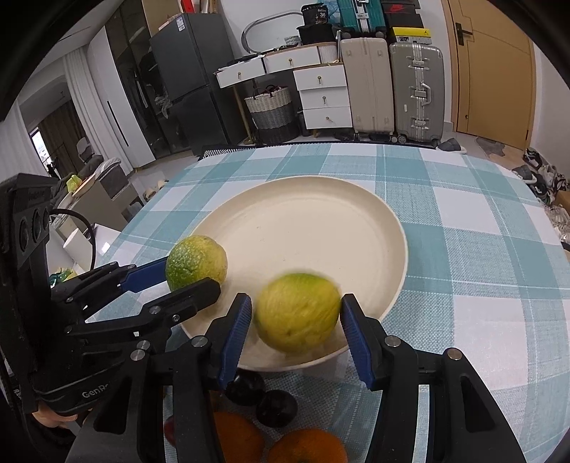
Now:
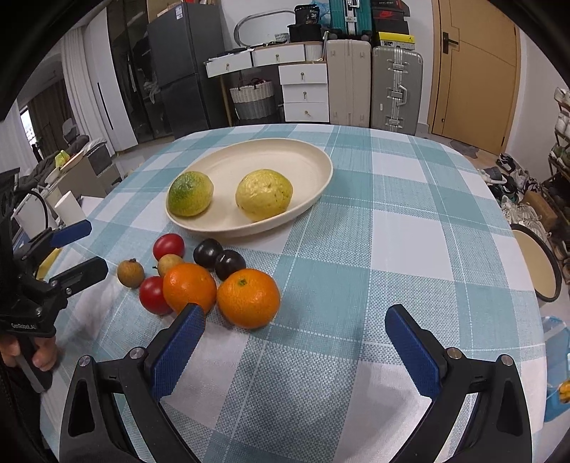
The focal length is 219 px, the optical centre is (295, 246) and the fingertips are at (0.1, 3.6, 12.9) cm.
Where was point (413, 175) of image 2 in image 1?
[485, 223]
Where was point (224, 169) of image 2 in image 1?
[244, 226]
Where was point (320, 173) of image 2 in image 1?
[386, 242]
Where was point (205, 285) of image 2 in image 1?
[247, 446]
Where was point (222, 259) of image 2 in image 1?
[265, 403]
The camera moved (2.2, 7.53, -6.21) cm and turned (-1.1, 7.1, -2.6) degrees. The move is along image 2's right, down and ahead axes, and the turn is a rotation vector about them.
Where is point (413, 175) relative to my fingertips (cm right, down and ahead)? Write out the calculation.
Match in image 1: (485, 223)
Lens distortion: too large to triangulate
Depth by eye: about 24.6 cm
Right of the camera: about 15.5 cm
Down from the camera: about -9.4 cm
Offset = (right, down, depth) - fingertips = (15.5, -9.4, 24.6) - (0.1, 3.6, 12.9) = (15.4, -13.0, 11.7) cm
Between the fingers? no
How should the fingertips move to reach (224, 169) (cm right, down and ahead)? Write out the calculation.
Match in image 1: (244, 226)
Lens distortion: too large to triangulate
Depth by eye: about 28.4 cm
Right of the camera: about -9.9 cm
Down from the camera: about -10.9 cm
Offset = (right, down, depth) - fingertips = (-9.9, -10.9, 28.4) - (0.1, 3.6, 12.9) = (-10.0, -14.5, 15.5) cm
Between the fingers? no
